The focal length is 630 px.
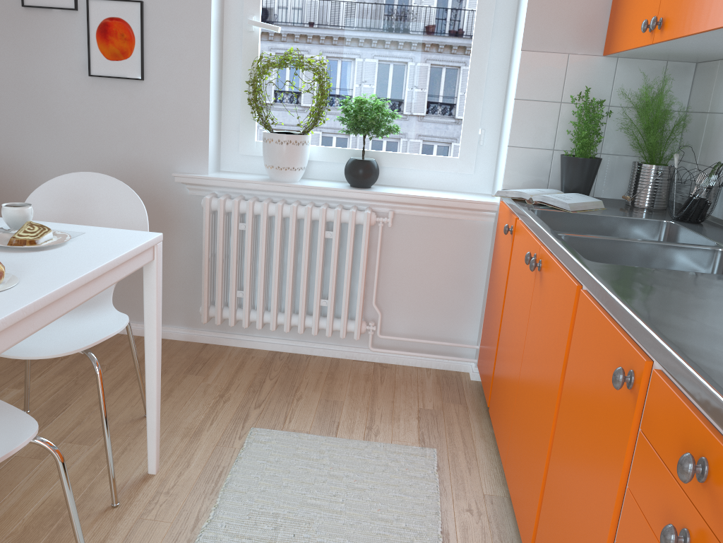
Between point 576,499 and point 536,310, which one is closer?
point 576,499

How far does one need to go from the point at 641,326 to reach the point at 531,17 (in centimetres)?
178

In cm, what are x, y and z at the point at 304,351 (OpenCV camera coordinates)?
(-18, 41, 296)

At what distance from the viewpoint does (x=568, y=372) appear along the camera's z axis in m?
1.41

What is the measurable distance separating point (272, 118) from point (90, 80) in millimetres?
823

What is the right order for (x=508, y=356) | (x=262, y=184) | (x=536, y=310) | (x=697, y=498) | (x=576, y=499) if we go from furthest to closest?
(x=262, y=184), (x=508, y=356), (x=536, y=310), (x=576, y=499), (x=697, y=498)

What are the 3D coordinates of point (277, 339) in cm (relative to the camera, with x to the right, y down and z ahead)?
(-31, 35, 297)

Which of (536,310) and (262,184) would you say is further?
(262,184)

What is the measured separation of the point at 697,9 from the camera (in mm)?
1645

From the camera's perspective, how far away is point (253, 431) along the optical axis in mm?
2238

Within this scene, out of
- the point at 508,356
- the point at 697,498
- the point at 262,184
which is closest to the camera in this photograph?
the point at 697,498

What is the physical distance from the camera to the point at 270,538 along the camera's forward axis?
5.62 feet

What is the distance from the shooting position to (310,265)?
9.26ft

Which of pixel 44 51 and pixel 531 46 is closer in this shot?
pixel 531 46

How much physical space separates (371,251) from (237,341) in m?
0.78

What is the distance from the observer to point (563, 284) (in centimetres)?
152

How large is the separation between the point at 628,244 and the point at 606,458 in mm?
824

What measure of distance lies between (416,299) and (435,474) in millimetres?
951

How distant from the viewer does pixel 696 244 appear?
69.2 inches

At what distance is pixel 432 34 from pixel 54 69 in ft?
5.49

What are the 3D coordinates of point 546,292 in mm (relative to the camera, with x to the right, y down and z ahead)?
(547, 74, 1676)

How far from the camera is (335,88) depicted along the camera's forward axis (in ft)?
9.27

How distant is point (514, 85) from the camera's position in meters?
2.55
